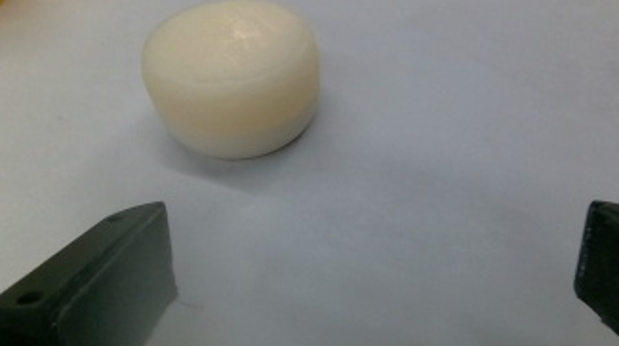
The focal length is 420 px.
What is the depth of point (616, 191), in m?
0.154
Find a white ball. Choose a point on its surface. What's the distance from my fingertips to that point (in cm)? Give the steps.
Where the fingertips would meet: pixel (367, 212), depth ~ 11.2 cm
White ball: pixel (229, 56), depth ~ 14.6 cm
Ahead = object depth - fingertip depth = 14.6 - 11.2 = 3.4 cm
Right of the fingertips ~ -4.6 cm
Down from the fingertips ~ -5.3 cm
Straight-line distance = sqrt(ahead**2 + right**2 + down**2) = sqrt(3.4**2 + (-4.6)**2 + (-5.3)**2) = 7.8 cm
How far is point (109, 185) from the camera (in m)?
0.156
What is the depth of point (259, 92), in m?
0.141
